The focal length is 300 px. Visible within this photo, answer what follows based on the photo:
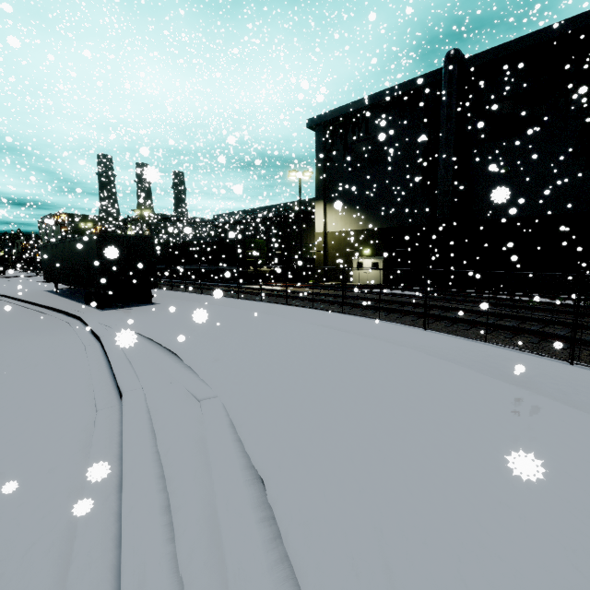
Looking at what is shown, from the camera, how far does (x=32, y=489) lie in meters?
3.44

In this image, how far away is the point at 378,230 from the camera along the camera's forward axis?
26.1 m

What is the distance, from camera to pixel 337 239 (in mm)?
28797

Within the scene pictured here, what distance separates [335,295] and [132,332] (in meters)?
15.2

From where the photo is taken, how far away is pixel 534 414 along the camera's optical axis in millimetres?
4406

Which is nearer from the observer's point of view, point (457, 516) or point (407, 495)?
point (457, 516)

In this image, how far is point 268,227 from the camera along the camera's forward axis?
3688 cm

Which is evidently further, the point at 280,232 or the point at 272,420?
the point at 280,232

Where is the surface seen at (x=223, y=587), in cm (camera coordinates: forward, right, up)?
(215, -52, -213)

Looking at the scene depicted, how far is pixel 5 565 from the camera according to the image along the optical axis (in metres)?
2.58

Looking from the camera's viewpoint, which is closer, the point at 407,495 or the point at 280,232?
the point at 407,495

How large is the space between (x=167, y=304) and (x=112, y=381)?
33.2ft

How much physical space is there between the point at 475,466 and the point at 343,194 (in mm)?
27199

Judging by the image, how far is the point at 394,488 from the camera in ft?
9.94

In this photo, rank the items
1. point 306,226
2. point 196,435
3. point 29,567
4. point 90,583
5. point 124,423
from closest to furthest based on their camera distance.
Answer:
point 90,583 < point 29,567 < point 196,435 < point 124,423 < point 306,226

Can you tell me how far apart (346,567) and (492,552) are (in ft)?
3.95

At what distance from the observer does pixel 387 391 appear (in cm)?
522

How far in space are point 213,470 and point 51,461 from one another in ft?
7.92

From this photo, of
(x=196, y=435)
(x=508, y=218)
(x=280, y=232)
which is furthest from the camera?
(x=280, y=232)

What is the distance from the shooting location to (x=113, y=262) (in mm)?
14148

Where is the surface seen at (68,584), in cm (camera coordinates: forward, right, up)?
(237, -181, -232)

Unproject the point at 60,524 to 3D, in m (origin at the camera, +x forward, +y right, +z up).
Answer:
(2.97, -2.36, -2.31)

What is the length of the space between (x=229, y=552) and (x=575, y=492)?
3380 mm
